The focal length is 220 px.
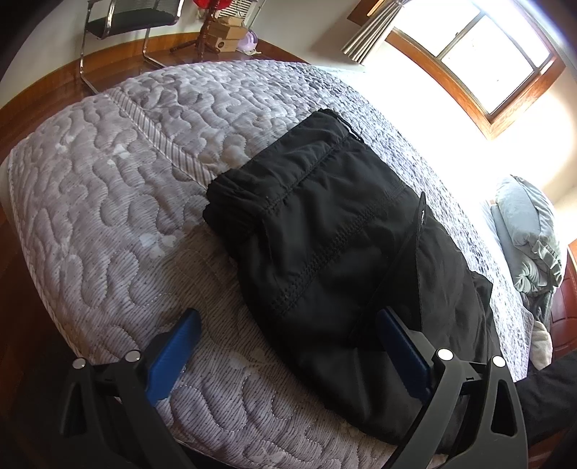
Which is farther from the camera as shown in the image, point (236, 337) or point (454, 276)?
point (454, 276)

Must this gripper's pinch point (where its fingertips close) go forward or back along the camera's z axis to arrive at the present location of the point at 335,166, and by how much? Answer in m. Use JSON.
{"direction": "forward", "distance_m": 0.037}

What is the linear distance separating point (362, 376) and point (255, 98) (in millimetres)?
321

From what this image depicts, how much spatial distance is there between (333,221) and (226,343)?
0.11m

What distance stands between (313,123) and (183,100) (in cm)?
15.2

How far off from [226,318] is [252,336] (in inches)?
0.82

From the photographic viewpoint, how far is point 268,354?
131 millimetres

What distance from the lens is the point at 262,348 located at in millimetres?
132

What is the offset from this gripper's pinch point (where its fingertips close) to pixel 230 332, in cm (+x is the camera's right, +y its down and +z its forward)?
(-3.6, 2.2, 0.0)

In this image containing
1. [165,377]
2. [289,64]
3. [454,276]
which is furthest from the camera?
[289,64]

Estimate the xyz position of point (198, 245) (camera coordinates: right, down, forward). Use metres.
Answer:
(-0.063, 0.001, 0.147)

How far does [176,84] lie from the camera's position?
0.19m

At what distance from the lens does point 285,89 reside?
1.006 ft

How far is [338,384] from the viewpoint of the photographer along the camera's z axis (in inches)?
4.51

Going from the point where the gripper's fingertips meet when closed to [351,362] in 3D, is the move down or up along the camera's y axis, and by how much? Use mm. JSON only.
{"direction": "down", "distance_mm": 42}

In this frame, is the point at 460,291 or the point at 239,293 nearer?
the point at 239,293

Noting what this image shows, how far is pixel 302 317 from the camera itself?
118 mm

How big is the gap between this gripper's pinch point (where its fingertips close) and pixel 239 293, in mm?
37

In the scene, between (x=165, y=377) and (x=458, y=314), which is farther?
(x=458, y=314)

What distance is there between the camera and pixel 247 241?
0.12 meters

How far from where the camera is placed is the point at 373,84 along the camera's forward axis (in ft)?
2.57

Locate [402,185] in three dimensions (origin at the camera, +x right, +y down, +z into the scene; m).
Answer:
(0.113, -0.058, 0.192)

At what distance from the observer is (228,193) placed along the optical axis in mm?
122

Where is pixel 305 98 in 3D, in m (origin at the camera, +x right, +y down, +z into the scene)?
(0.030, -0.253, 0.324)

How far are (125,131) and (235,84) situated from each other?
176mm

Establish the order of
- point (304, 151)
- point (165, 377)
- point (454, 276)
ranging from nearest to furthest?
point (165, 377), point (304, 151), point (454, 276)

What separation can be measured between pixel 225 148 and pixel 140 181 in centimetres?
8.4
